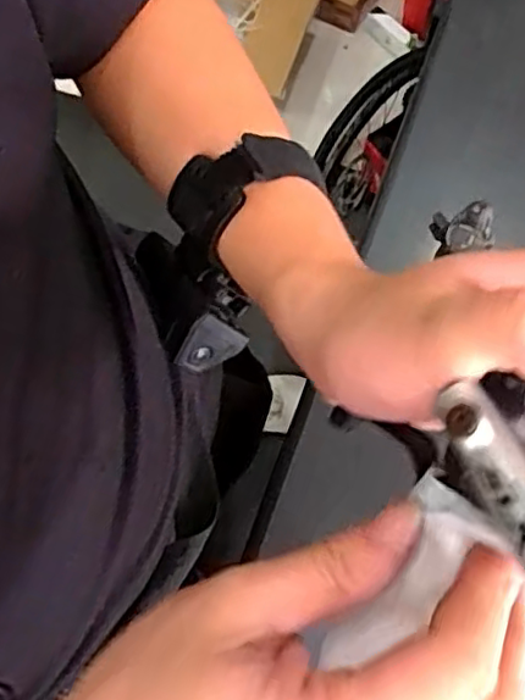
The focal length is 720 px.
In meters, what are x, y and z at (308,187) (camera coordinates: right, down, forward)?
(0.020, -0.069, 0.287)

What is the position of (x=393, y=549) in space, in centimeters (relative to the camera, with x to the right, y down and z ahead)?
(4.0, 5.6, 21.8)

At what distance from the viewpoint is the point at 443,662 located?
7.19 inches

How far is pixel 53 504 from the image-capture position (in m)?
0.312

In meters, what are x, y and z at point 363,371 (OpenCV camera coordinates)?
(0.033, 0.005, 0.225)

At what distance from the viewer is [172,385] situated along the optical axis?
0.397 meters

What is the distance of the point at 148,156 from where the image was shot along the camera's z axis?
1.099ft

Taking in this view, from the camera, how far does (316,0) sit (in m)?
1.526

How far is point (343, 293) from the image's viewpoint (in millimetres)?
245

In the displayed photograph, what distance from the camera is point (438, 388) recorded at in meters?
0.207

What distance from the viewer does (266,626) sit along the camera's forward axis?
215mm

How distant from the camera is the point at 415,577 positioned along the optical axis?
21.9 cm
